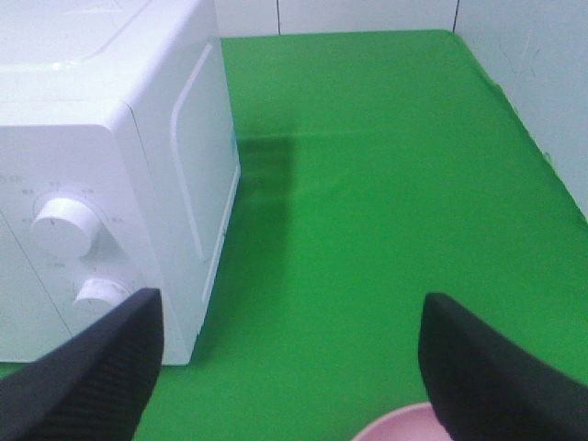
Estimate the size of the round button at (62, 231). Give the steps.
True size ~ 4.0 cm
Endpoints: (52, 254), (78, 201)
Size in pixels = sqrt((78 - 52)**2 + (254 - 201)**2) = 59 px
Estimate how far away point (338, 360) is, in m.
0.41
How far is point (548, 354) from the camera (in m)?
0.40
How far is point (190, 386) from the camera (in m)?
0.40
